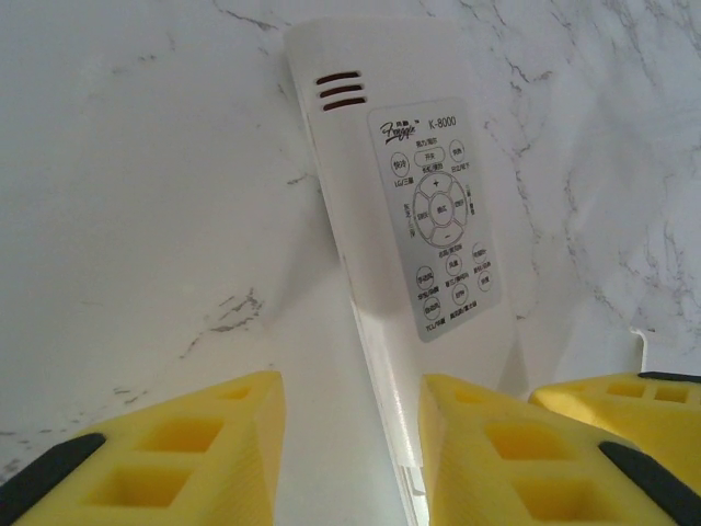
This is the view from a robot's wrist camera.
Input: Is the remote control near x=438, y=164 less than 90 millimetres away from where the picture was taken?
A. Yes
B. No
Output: B. No
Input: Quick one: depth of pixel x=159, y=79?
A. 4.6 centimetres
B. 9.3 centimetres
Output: B. 9.3 centimetres
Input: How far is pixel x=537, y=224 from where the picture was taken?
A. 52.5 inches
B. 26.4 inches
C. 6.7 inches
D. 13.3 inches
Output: C. 6.7 inches
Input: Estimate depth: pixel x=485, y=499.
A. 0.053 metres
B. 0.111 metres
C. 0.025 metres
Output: A. 0.053 metres
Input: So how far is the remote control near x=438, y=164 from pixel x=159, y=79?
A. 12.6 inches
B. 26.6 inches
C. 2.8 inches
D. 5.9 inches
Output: C. 2.8 inches
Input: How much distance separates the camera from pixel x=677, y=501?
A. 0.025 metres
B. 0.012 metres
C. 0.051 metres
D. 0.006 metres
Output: C. 0.051 metres
